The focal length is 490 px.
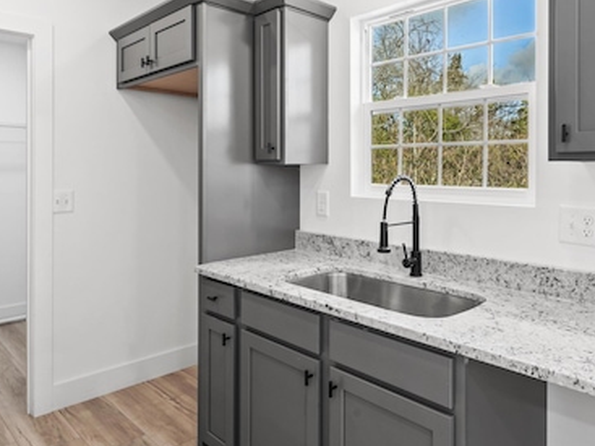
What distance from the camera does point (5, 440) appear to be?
259 centimetres

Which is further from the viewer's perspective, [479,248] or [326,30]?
[326,30]

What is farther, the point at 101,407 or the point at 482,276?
the point at 101,407

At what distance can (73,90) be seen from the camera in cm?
279

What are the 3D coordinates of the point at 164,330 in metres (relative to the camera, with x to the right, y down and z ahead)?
(-0.88, 0.70, 3.36)

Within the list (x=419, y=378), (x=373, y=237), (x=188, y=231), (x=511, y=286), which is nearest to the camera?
(x=419, y=378)

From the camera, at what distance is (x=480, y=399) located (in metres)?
1.37

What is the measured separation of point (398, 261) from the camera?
2259 mm

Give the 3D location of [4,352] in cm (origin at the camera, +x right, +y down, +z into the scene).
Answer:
(-215, 93, 376)

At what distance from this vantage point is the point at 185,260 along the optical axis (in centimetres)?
341

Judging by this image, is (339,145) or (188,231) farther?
(188,231)

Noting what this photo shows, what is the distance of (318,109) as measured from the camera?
2493 millimetres

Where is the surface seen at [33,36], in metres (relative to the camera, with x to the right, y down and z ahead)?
(-1.43, -1.02, 2.61)

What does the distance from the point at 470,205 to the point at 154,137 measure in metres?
2.07

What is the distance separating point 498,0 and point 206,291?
1773mm

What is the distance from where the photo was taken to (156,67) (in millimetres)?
2557

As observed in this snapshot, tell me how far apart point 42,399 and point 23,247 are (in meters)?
2.04

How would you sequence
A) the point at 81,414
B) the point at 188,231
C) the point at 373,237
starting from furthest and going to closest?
the point at 188,231 > the point at 81,414 > the point at 373,237

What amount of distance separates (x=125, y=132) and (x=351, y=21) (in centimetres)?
155

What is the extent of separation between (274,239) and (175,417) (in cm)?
111

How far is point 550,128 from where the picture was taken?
144 centimetres

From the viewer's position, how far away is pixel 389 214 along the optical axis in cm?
230

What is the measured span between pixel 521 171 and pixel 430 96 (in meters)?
0.54
